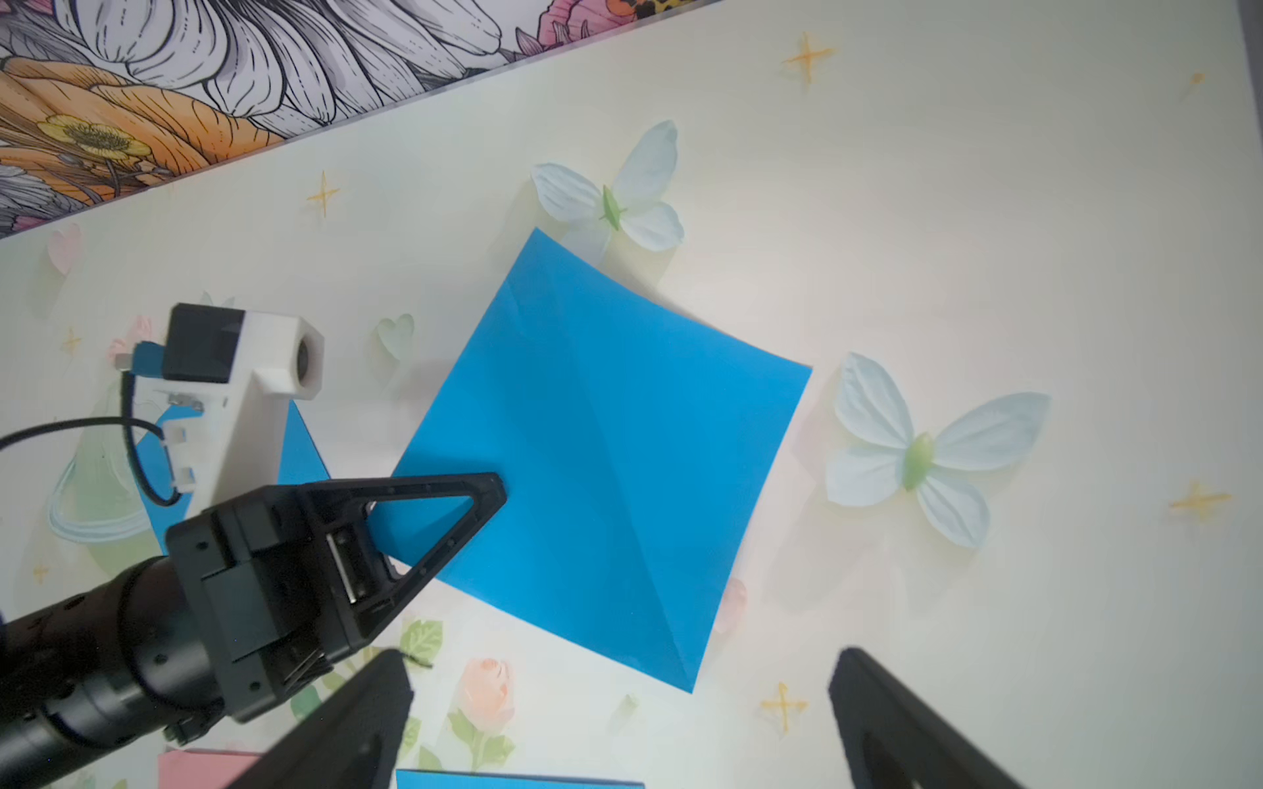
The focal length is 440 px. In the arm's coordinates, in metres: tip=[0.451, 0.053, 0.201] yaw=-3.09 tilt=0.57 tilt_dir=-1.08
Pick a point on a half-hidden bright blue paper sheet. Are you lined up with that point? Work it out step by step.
Half-hidden bright blue paper sheet: pixel (625, 415)
Where the gripper would land: (700, 517)
Error right in the image ≈ -0.043 m
Error up in the image ≈ 0.055 m
Image right, in the arm's axes = (cos(yaw), sin(yaw)) = (cos(-3.09), sin(-3.09)) = (-0.999, -0.052)
Image up, in the arm's axes = (-sin(yaw), cos(yaw)) = (0.052, -0.999)
Move = error right × image right + error up × image up = -0.043 × (-0.999, -0.052) + 0.055 × (0.052, -0.999) = (0.046, -0.053) m
Goal = tip + move = (0.451, 0.053) + (0.046, -0.053) = (0.497, 0.000) m
Distance to move = √(0.046² + (-0.053)²) = 0.070 m
Lined up (within 0.02 m)? 0.070 ≥ 0.02, so no
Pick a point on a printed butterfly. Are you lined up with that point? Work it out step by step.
Printed butterfly: pixel (989, 439)
Where the gripper would land: (700, 517)
Error right in the image ≈ 0.158 m
Error up in the image ≈ 0.044 m
Image right, in the arm's axes = (cos(yaw), sin(yaw)) = (cos(-3.09), sin(-3.09)) = (-0.999, -0.052)
Image up, in the arm's axes = (-sin(yaw), cos(yaw)) = (0.052, -0.999)
Move = error right × image right + error up × image up = 0.158 × (-0.999, -0.052) + 0.044 × (0.052, -0.999) = (-0.156, -0.052) m
Goal = tip + move = (0.451, 0.053) + (-0.156, -0.052) = (0.295, 0.001) m
Distance to move = √((-0.156)² + (-0.052)²) = 0.164 m
Lined up (within 0.02 m)? 0.164 ≥ 0.02, so no
